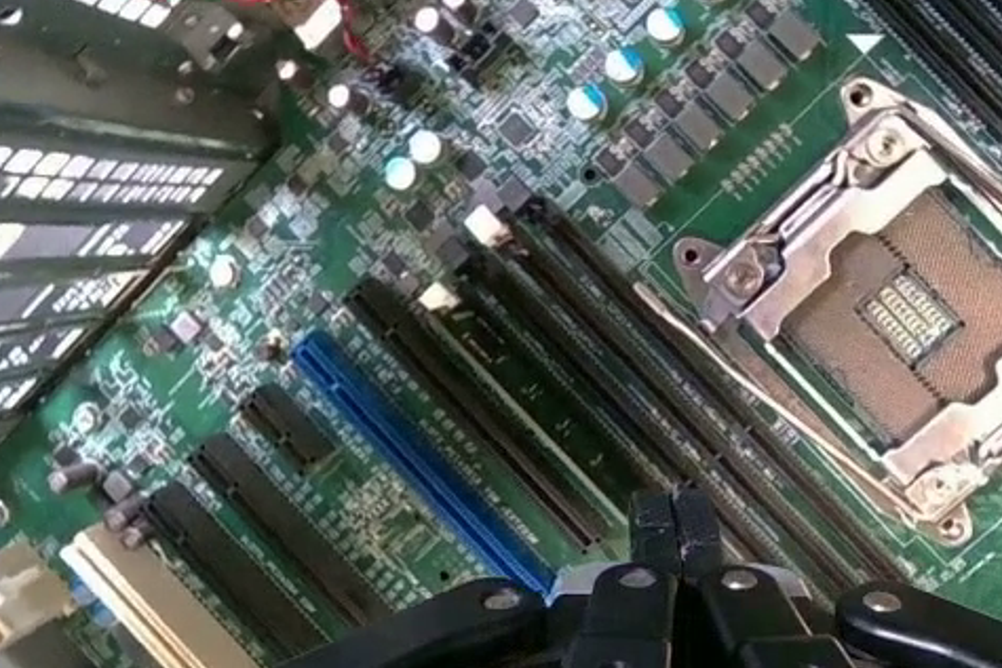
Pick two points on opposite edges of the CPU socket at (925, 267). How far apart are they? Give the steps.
Actual size ≈ 7.5 cm
Opposite edges: (795, 422), (999, 180)
Size in pixels = √((999 - 795)² + (422 - 180)²) = 317 px
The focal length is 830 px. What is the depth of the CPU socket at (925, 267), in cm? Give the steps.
Depth = focal length · actual size / size in pixels = 830 · 7.5 / 317 = 19.6 cm
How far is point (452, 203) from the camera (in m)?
0.21
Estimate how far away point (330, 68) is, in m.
0.21
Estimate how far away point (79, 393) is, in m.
0.23
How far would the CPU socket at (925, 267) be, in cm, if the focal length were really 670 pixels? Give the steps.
Depth = focal length · actual size / size in pixels = 670 · 7.5 / 317 = 15.9 cm
